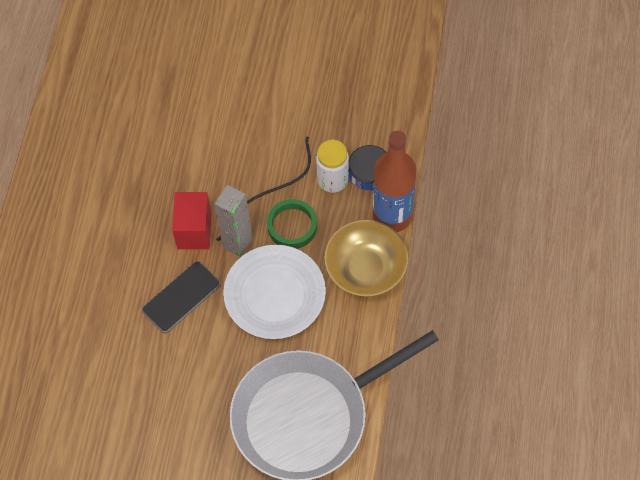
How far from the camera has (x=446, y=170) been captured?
364.1cm

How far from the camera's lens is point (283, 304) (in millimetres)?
2506

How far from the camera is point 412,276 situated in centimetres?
351.1

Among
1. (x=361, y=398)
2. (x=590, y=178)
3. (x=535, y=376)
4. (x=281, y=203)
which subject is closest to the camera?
(x=361, y=398)

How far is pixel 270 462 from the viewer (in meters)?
2.379

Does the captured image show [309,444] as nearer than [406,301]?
Yes

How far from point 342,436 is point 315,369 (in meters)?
0.132

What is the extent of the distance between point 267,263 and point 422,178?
3.861 feet

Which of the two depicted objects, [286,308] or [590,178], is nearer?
[286,308]

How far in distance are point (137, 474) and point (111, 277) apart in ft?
1.270

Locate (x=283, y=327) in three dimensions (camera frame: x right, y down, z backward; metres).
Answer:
(-0.067, 0.162, -2.479)

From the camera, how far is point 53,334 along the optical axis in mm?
2494

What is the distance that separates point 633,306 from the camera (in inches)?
136.37

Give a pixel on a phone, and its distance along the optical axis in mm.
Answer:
(181, 297), 2512 mm

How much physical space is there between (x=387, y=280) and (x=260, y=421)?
358mm

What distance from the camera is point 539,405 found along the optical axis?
3357 millimetres

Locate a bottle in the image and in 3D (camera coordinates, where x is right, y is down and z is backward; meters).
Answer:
(394, 185), at (0.133, -0.097, -2.396)

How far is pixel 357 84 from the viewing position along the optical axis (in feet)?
8.890

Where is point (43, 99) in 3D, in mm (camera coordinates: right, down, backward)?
(-558, -283, -2709)
